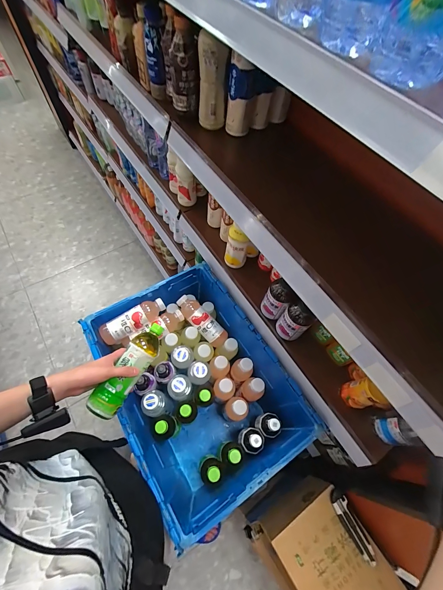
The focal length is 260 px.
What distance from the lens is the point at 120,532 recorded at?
1.085 ft

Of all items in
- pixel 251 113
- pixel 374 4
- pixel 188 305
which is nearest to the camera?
pixel 374 4

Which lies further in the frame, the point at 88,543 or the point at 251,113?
the point at 251,113

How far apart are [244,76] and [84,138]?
193.8 centimetres

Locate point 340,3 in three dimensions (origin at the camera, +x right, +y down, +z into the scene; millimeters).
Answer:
(116, -284, 254)

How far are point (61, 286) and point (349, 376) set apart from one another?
1659mm

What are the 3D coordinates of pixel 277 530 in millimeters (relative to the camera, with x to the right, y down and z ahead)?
(142, 594, 658)

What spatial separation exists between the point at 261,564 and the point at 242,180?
4.700 feet

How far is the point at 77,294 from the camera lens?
1597 mm

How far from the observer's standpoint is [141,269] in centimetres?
174.3

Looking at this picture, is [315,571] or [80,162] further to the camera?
[80,162]

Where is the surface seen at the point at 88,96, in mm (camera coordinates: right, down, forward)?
(-696, -1038, 1355)

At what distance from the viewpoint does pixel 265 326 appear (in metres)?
0.733

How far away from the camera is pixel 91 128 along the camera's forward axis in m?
1.702

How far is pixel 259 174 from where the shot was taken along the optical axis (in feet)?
2.339

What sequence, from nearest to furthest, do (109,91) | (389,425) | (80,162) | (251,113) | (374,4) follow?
(374,4), (389,425), (251,113), (109,91), (80,162)

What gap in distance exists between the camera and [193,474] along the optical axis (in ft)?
2.674

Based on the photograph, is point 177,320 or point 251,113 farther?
point 177,320

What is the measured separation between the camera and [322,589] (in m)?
0.599

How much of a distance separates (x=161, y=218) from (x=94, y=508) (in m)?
1.240

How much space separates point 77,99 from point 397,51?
195.6cm

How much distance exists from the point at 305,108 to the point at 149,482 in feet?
2.941

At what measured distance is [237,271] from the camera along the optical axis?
3.107 ft
